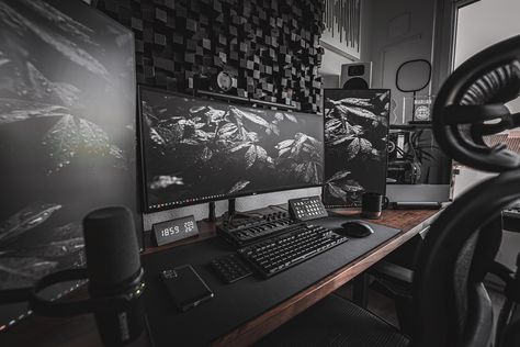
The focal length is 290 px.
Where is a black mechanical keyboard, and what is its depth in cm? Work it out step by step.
Location: (290, 248)
Endpoints: (247, 260), (346, 237)
Size in pixels = √((346 - 247)² + (260 - 237)²) = 102 px
Real size ≈ 29.5 cm
Depth = focal length × real size / size in pixels = 290 × 29.5 / 102 = 83.9 cm
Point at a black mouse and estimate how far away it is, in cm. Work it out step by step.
Location: (354, 228)
Endpoints: (336, 230), (373, 230)
Size in pixels = 373 - 336 = 37 px
Real size ≈ 13.0 cm
Depth = focal length × real size / size in pixels = 290 × 13.0 / 37 = 101.9 cm
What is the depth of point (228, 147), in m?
0.998
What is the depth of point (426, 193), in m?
1.474
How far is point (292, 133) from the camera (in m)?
1.198
